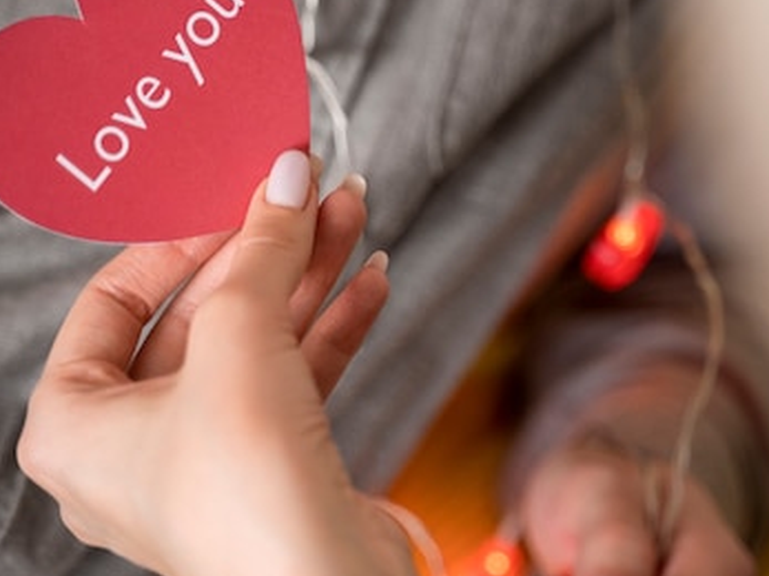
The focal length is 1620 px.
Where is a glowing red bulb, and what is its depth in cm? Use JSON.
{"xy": [623, 244], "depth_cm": 60.2}
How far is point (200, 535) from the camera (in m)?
0.325
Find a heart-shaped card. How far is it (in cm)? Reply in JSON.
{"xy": [145, 76], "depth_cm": 38.9}
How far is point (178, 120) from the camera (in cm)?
39.4
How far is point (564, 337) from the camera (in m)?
0.635
